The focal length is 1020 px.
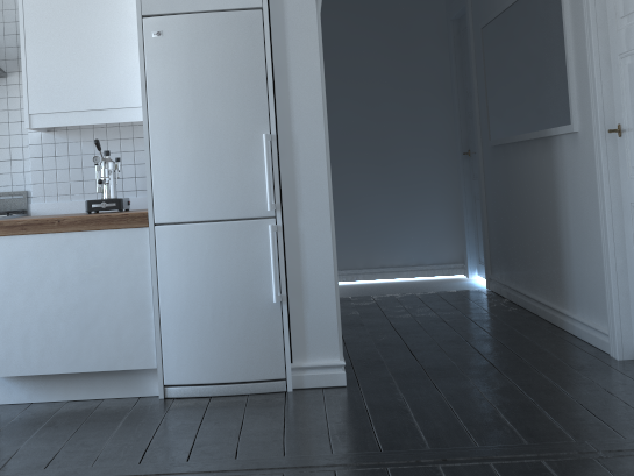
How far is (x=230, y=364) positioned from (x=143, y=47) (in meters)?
1.55

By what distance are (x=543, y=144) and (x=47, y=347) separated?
3.29 meters

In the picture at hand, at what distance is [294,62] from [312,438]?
1817mm

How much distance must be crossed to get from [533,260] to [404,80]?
3216 mm

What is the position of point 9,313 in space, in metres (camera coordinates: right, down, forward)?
(-1.46, 0.36, 4.83)

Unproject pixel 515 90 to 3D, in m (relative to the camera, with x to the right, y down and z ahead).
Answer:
(1.34, -1.00, 6.95)

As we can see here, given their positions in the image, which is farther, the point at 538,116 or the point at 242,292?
the point at 538,116

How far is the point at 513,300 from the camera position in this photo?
24.9 feet

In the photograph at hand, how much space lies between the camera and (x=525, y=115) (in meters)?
6.75

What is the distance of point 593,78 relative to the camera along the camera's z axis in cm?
518

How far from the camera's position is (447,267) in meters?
9.78

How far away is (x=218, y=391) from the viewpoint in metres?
4.85

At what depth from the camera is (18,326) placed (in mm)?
4834

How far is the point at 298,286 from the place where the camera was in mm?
4924

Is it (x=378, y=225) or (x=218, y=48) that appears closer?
(x=218, y=48)

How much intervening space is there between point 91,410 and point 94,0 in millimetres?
2021

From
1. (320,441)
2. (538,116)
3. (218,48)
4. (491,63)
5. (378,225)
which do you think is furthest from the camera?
(378,225)

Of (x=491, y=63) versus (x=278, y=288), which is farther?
(x=491, y=63)

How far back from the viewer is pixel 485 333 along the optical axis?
6.28 metres

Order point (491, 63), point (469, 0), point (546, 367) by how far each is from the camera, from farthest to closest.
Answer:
point (469, 0), point (491, 63), point (546, 367)

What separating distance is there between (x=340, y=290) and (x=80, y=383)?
459 cm

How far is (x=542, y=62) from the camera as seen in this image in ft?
20.3

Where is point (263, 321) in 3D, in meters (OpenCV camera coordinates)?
(-0.25, 0.39, 4.84)
